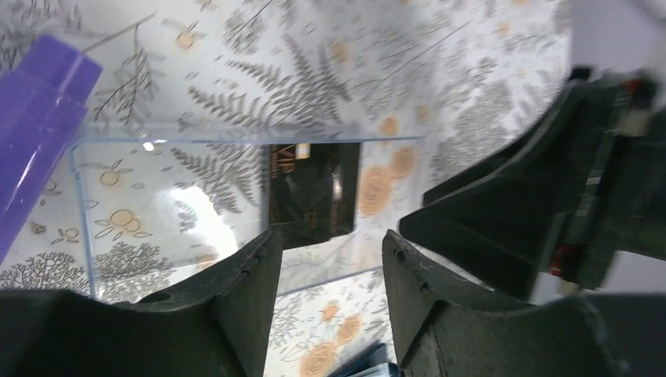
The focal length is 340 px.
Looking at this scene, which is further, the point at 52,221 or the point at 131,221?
the point at 131,221

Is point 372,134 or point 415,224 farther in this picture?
point 372,134

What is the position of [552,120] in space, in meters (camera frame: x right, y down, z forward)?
(0.088, -0.029, 0.135)

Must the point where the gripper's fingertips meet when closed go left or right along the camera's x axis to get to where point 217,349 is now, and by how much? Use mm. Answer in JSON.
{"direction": "left", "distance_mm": 22}

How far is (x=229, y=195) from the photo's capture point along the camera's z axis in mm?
229

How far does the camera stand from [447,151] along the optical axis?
354 mm

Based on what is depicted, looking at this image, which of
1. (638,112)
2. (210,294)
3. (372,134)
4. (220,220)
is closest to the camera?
(210,294)

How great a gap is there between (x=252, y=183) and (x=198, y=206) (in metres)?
0.039

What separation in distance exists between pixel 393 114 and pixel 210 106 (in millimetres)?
157

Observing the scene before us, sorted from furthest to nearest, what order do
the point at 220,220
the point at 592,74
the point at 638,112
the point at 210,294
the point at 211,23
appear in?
the point at 220,220
the point at 211,23
the point at 592,74
the point at 638,112
the point at 210,294

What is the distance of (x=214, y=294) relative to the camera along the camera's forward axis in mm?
74

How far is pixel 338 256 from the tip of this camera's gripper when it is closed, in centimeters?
15.7

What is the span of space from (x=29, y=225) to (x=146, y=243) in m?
0.055

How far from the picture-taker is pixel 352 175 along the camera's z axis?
0.285 meters

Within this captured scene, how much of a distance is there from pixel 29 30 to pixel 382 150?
0.236 meters

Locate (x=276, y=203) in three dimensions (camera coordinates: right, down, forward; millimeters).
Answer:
(-43, 9, 249)

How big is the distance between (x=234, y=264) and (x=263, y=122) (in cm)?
14.8

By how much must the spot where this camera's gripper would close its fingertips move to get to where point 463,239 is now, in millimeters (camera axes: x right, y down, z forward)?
(73, 7, 35)

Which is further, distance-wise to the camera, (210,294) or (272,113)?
(272,113)

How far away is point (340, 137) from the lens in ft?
0.885

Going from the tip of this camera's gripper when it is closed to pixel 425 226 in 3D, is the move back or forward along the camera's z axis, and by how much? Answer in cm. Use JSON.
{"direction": "forward", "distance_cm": 4.7}

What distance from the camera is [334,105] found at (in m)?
0.259

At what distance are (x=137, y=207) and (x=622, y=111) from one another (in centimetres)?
23.6

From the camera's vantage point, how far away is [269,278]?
11.9cm

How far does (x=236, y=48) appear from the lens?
0.207 meters

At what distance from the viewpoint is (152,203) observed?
0.202m

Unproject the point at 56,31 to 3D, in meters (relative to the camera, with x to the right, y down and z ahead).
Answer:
(-0.132, -0.076, 0.158)
